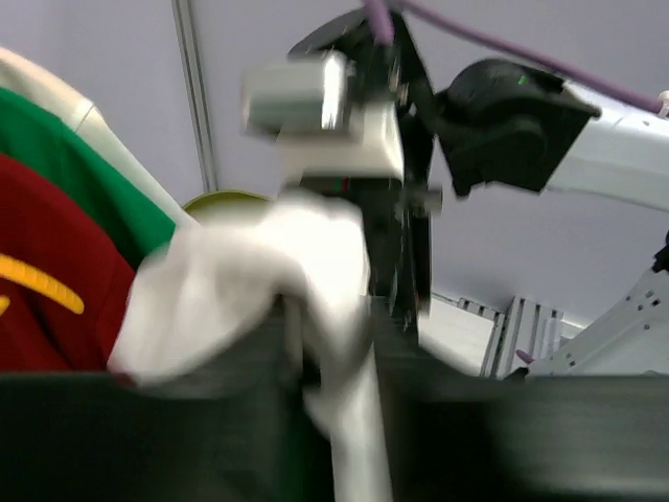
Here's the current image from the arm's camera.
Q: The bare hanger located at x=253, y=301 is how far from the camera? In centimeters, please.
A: can't see any bare hanger
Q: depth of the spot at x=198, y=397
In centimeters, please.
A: 4.2 centimetres
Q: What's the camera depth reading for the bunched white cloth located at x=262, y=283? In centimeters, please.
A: 11.1 centimetres
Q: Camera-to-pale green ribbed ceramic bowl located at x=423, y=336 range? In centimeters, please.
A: pale green ribbed ceramic bowl not found
